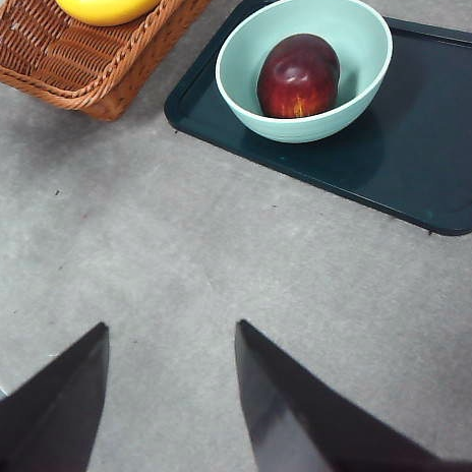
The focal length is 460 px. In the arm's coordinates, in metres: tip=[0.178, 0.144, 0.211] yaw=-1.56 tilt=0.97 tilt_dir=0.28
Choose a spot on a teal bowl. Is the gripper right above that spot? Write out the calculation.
Teal bowl: at (355, 30)
Going straight down, the gripper lands at: (282, 433)
Gap right in the picture ~ 0.093 m
Gap up in the picture ~ 0.264 m
Picture right, in the arm's axes = (cos(yaw), sin(yaw)) = (cos(-1.56), sin(-1.56)) = (0.011, -1.000)
Picture up, in the arm's axes = (-sin(yaw), cos(yaw)) = (1.000, 0.011)
Move = gap right * picture right + gap up * picture up = 0.093 * (0.011, -1.000) + 0.264 * (1.000, 0.011) = (0.265, -0.090) m
Target = tip + move = (0.178, 0.144) + (0.265, -0.090) = (0.443, 0.054) m
Distance to move = sqrt(0.265**2 + (-0.090)**2) = 0.280 m
Lined up (within 0.02 m)? 0.280 >= 0.02, so no
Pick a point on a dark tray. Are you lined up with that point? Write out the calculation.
Dark tray: at (409, 161)
Going straight down, the gripper lands at: (282, 433)
Gap right in the picture ~ 0.111 m
Gap up in the picture ~ 0.172 m
Picture right, in the arm's axes = (cos(yaw), sin(yaw)) = (cos(-1.56), sin(-1.56)) = (0.011, -1.000)
Picture up, in the arm's axes = (-sin(yaw), cos(yaw)) = (1.000, 0.011)
Move = gap right * picture right + gap up * picture up = 0.111 * (0.011, -1.000) + 0.172 * (1.000, 0.011) = (0.173, -0.109) m
Target = tip + move = (0.178, 0.144) + (0.173, -0.109) = (0.351, 0.035) m
Distance to move = sqrt(0.173**2 + (-0.109)**2) = 0.204 m
Lined up (within 0.02 m)? 0.204 >= 0.02, so no
